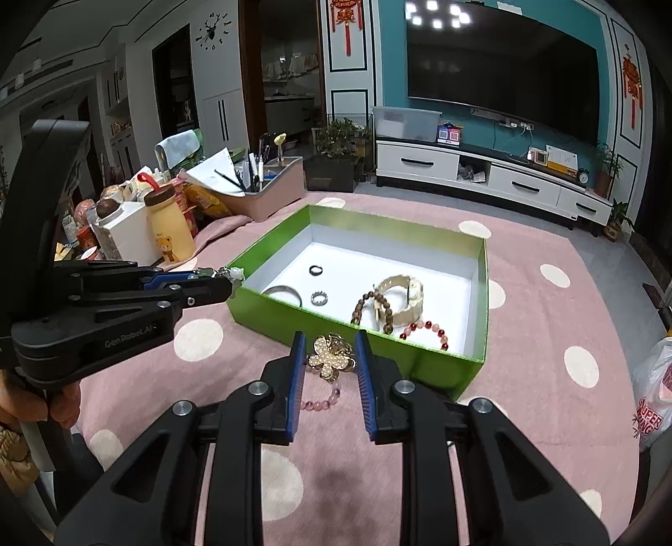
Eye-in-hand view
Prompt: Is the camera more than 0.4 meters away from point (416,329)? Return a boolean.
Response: False

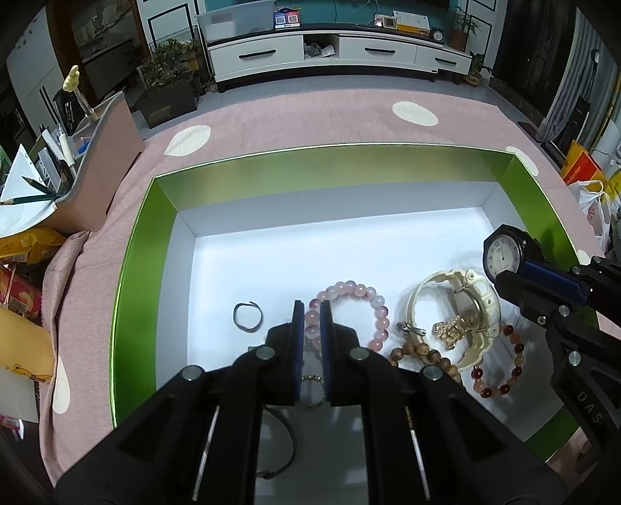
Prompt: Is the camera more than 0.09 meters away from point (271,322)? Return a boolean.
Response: True

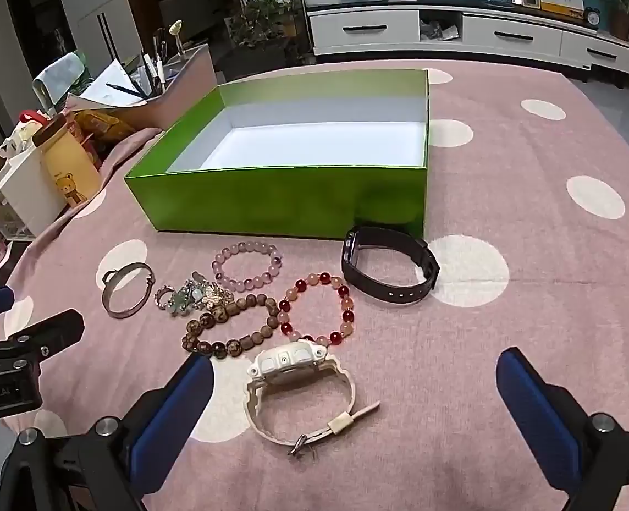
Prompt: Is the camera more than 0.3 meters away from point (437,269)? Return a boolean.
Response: False

